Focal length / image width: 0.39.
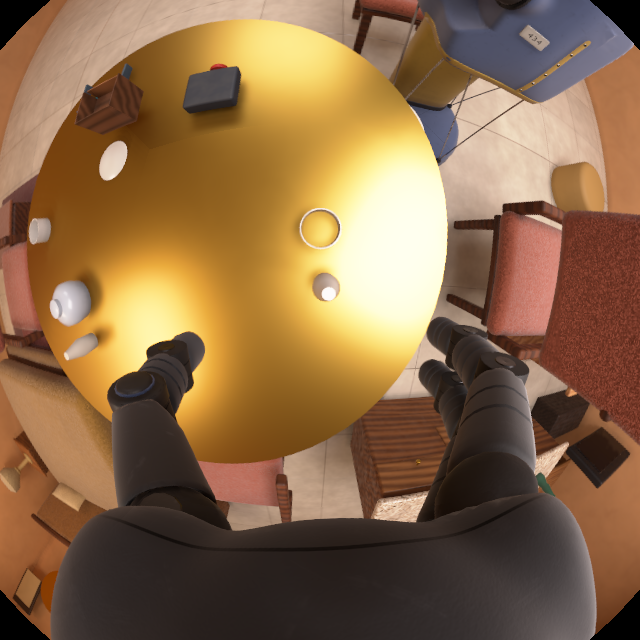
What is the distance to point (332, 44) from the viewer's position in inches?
14.63

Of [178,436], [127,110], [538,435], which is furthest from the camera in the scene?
[538,435]

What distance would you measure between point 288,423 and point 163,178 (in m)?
0.76

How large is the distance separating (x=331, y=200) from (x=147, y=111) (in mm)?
592

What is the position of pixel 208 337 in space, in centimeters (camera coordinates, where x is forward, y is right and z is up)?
(60.8, -28.8, -4.5)

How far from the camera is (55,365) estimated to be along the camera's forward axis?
1159mm

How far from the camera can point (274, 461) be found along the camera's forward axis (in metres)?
1.06

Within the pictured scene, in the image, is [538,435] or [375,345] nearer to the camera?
[375,345]

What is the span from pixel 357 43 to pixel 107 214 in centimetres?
152.4

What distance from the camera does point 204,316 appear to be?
0.59 meters

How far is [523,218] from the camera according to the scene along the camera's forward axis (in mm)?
746

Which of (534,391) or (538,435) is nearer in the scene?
(538,435)

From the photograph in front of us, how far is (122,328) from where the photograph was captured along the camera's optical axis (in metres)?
0.59

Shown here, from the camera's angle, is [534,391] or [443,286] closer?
[443,286]

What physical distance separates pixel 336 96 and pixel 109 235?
27.45 inches

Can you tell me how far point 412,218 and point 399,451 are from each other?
1.11 m

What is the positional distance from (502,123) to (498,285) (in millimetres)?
1310

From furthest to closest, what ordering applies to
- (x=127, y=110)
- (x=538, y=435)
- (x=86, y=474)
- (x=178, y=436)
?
(x=86, y=474)
(x=538, y=435)
(x=127, y=110)
(x=178, y=436)

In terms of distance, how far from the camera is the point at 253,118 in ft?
1.46

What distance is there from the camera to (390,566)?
0.02 m

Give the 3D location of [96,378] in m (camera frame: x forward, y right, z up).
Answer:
(0.641, -0.808, -0.211)

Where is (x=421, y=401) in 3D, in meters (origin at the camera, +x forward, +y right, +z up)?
(1.549, 0.686, -0.551)

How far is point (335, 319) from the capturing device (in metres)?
0.61
